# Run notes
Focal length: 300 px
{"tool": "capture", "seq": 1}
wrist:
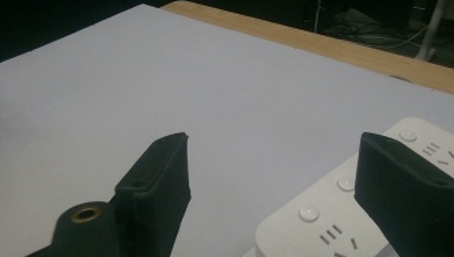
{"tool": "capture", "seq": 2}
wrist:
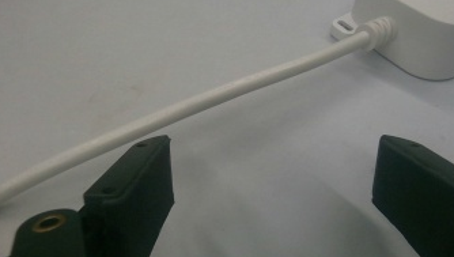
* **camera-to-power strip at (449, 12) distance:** 12.0 centimeters
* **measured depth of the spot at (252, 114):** 14.2 centimeters
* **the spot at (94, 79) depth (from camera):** 17.4 centimeters
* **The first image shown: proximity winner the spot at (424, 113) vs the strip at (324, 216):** the strip at (324, 216)
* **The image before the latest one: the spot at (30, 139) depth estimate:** 36.0 centimeters
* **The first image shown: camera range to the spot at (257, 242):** 20.1 centimeters
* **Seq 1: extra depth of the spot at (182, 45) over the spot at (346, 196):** 26.3 centimeters
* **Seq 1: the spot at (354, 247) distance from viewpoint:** 18.9 centimeters
